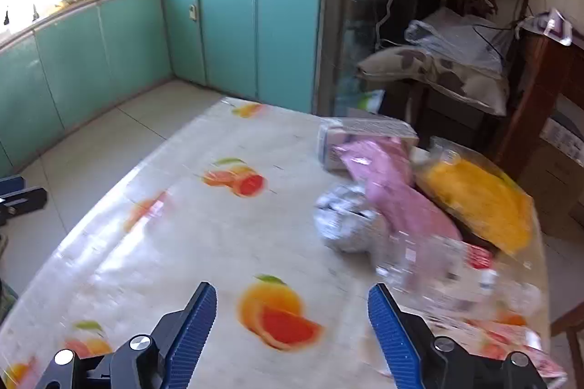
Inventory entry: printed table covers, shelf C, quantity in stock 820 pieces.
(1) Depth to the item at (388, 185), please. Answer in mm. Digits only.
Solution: 249
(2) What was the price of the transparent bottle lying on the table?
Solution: The photo cannot show its price.
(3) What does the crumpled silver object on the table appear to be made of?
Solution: It appears to be made of metallic foil.
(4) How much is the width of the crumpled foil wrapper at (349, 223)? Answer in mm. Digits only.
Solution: 51
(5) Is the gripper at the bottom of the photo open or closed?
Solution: The gripper is open.
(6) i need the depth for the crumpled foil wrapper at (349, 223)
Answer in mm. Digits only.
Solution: 225
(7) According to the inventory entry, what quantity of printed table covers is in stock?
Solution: The entry lists 820 pieces in stock.
